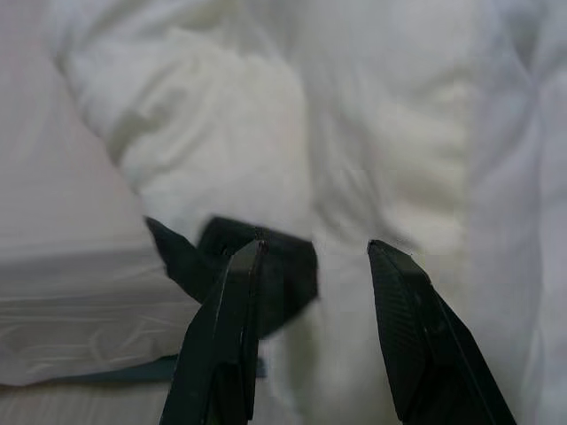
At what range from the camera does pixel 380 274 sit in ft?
0.329

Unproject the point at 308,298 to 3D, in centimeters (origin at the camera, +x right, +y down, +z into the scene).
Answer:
(1.0, 3.5, 14.1)

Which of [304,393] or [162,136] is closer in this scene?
[304,393]

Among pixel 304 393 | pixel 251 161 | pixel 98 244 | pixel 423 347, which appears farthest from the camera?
pixel 98 244

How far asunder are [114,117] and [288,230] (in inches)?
6.19

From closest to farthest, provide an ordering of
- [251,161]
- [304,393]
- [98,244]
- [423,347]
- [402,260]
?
[423,347]
[402,260]
[304,393]
[251,161]
[98,244]

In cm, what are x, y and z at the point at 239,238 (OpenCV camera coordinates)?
(-2.0, 1.3, 16.3)

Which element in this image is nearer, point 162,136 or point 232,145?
point 232,145

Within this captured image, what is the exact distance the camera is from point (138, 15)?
23.3cm

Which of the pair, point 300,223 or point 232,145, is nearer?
point 300,223

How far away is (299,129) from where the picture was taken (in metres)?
0.169

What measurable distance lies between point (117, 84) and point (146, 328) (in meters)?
0.225

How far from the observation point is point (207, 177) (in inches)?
7.22

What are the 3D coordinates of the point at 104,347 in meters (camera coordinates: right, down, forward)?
(-0.190, 0.147, 0.383)

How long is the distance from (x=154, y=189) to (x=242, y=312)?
150 mm

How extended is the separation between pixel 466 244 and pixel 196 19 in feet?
0.648

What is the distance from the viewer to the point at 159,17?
0.227 metres

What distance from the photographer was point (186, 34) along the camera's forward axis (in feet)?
0.721

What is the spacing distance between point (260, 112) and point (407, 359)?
140mm

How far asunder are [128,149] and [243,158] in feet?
0.347

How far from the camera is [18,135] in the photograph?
1.287 ft

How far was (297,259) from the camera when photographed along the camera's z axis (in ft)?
0.474

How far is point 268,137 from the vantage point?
0.176m
